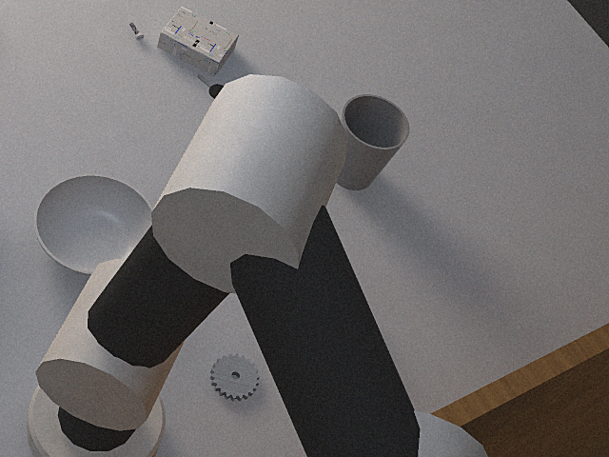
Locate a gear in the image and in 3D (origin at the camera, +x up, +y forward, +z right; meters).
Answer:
[231,385], at (-0.174, 1.185, -0.081)

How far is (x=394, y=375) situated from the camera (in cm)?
73.1

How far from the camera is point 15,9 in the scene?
56.13 inches

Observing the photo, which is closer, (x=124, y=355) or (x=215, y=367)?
(x=124, y=355)

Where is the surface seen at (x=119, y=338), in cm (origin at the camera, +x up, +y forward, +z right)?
(-9.2, 88.8, -15.4)

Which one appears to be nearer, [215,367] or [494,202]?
[215,367]

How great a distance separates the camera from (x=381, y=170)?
54.54 inches

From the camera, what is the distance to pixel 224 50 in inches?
56.96

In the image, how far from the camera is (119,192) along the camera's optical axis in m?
1.271

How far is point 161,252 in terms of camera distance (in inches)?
31.20

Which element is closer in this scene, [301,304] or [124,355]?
[301,304]

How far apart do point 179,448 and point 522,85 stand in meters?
0.811

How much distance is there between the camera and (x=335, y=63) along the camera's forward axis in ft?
5.035

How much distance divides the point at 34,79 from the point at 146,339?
607 mm

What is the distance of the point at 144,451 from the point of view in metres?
1.084

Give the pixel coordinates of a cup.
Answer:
(373, 129)

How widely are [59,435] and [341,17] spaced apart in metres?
0.800

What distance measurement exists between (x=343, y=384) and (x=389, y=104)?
2.354 feet

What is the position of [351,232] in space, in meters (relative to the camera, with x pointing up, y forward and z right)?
(-0.005, 1.365, 0.060)
